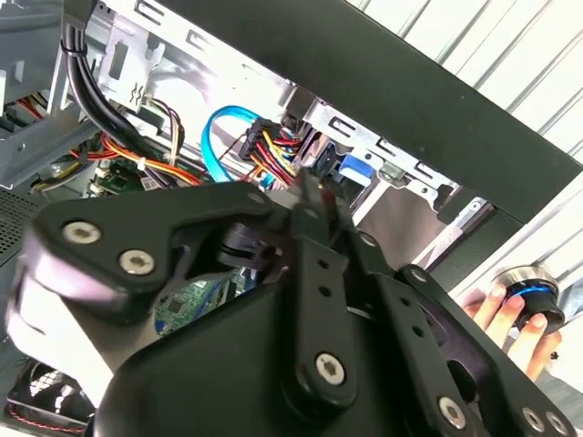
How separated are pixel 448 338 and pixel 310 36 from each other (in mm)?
116

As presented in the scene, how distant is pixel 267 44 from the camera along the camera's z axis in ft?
0.460

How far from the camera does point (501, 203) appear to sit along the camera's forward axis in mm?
170

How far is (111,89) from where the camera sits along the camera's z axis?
0.873 ft

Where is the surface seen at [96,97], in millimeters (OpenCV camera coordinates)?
(-112, -69, 206)

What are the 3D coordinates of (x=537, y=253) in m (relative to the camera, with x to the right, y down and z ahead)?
(0.273, 0.041, 0.393)

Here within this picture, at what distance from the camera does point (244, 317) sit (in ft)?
0.254

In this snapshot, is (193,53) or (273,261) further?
(193,53)

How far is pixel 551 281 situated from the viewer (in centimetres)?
39.2

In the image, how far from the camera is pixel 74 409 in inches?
13.62

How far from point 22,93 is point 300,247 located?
279 mm

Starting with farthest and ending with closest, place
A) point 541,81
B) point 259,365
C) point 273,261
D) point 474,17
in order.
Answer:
point 541,81, point 474,17, point 273,261, point 259,365

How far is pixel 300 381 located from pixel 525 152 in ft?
0.492

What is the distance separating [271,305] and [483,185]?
0.424 feet

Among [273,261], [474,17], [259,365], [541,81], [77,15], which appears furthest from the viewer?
[541,81]

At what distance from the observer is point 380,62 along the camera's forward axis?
0.464 ft

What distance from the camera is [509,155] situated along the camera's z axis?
158mm

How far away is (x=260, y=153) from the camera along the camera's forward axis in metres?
0.191

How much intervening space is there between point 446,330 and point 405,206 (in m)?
0.188

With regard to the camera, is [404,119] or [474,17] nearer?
[404,119]

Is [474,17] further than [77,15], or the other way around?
[474,17]

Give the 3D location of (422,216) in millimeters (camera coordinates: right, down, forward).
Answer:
(87, 0, 239)
